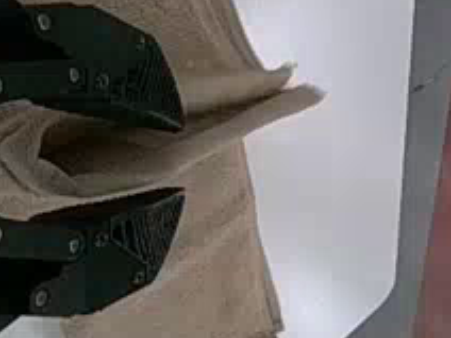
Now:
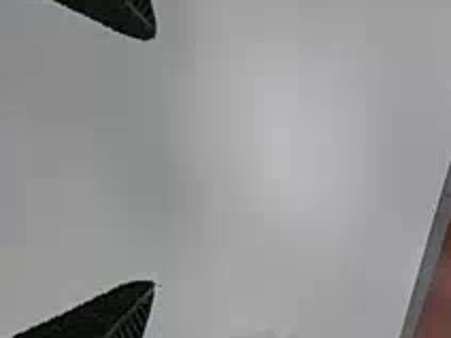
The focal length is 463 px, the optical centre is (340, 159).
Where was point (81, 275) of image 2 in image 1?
out of view
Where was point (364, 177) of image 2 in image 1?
out of view
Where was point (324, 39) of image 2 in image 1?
out of view
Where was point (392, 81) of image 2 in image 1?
out of view
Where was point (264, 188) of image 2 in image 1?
out of view
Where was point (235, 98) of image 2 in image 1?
out of view
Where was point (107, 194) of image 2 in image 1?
out of view
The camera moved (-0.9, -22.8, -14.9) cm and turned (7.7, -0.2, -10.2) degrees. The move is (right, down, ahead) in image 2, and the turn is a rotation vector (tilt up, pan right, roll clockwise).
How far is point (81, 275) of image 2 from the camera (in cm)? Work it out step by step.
Match in image 1: out of view, so can't triangulate
Depth ≈ 29.7 cm
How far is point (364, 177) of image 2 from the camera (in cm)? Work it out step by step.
Match in image 1: out of view, so can't triangulate
Depth ≈ 42.8 cm
